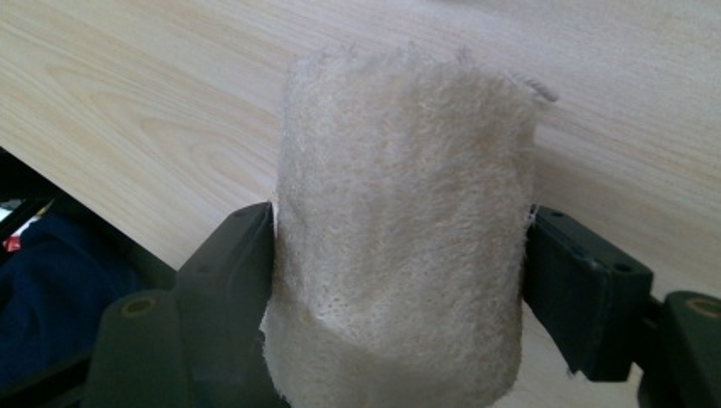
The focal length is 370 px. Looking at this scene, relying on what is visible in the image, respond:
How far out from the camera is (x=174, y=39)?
18.3cm

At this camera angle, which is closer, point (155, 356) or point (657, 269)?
point (155, 356)

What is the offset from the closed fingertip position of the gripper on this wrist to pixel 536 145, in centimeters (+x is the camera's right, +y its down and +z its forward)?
(5.3, -2.7, 1.7)

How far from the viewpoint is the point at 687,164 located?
0.374 ft

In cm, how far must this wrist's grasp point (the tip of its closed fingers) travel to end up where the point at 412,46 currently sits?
6.9

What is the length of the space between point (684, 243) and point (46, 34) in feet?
1.086

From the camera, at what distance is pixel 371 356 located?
0.068 meters

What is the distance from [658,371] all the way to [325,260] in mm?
60

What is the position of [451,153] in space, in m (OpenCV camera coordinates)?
(0.016, -0.009, 0.065)

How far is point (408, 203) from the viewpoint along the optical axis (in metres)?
0.066

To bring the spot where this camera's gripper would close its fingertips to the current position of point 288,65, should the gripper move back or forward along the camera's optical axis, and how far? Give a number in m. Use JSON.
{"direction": "forward", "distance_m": 0.049}

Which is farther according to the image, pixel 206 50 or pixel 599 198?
pixel 206 50

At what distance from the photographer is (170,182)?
0.203 m

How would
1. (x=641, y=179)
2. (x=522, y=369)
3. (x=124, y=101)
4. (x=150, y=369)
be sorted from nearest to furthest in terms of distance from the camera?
(x=150, y=369) → (x=641, y=179) → (x=522, y=369) → (x=124, y=101)

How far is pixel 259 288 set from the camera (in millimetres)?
84

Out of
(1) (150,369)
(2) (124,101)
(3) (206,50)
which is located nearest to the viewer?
(1) (150,369)

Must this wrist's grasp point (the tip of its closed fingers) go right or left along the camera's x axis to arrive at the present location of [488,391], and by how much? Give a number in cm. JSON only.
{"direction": "right", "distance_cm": 1.7}

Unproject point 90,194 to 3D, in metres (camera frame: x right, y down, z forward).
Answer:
(-0.171, -0.006, 0.233)

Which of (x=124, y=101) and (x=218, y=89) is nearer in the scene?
(x=218, y=89)

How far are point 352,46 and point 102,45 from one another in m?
0.153

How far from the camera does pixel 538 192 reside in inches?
5.22

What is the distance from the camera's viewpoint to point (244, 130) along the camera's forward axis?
17.7 centimetres

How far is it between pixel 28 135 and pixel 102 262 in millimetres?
112

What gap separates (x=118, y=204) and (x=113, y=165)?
0.024m

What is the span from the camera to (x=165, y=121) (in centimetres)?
19.6

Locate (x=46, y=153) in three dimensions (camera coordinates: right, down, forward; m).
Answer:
(-0.208, -0.033, 0.244)
